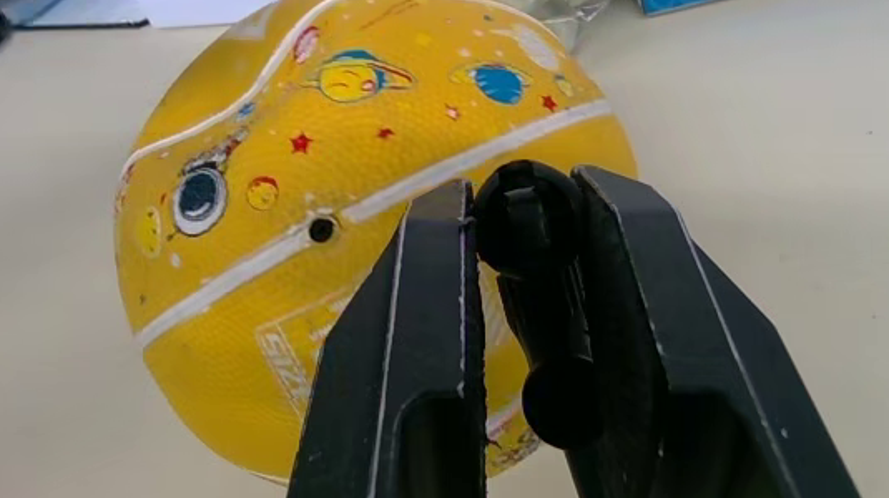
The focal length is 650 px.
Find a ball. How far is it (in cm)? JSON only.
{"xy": [368, 92], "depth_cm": 14.5}
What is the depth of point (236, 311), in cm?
13.9
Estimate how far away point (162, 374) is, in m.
0.156
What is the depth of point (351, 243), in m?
0.135
